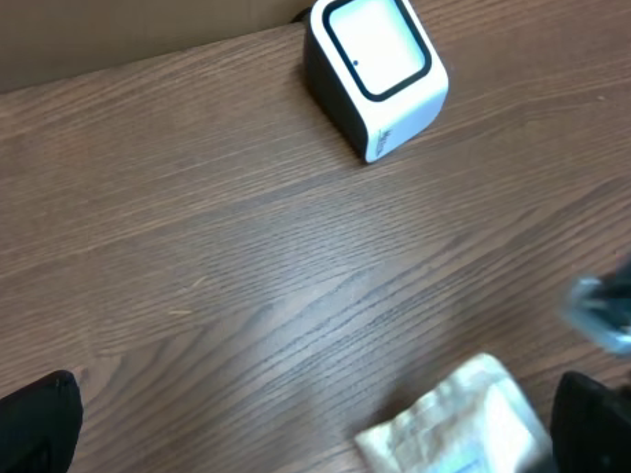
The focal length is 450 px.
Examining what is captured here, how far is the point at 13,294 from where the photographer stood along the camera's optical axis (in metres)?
0.345

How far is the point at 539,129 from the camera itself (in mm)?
441

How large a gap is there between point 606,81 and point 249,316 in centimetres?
43.6

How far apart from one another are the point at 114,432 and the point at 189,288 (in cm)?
11.8

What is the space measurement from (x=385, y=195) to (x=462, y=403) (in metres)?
0.182

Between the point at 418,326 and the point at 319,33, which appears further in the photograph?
the point at 418,326

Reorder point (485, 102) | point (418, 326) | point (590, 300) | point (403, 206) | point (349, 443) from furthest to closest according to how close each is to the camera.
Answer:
point (485, 102) → point (403, 206) → point (418, 326) → point (349, 443) → point (590, 300)

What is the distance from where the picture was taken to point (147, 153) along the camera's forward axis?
1.281 ft

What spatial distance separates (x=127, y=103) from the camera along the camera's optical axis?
1.318 feet

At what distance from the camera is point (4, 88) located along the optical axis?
0.392 metres

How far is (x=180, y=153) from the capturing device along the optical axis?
0.394m

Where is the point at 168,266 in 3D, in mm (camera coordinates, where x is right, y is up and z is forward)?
(-121, -24, 364)

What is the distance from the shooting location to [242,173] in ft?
1.293

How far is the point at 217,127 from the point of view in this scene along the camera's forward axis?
0.405 metres

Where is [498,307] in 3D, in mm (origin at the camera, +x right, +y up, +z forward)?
(157, -61, 384)

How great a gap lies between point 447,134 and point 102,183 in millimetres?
317

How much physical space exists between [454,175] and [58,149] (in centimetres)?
35.4

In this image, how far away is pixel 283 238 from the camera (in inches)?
15.01

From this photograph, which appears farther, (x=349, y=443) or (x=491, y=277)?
(x=491, y=277)

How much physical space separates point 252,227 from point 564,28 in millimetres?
401

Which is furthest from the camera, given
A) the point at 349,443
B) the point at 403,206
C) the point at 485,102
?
the point at 485,102

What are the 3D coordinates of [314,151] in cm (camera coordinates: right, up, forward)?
(-0.1, 7.7, 40.8)

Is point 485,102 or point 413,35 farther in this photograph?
point 485,102
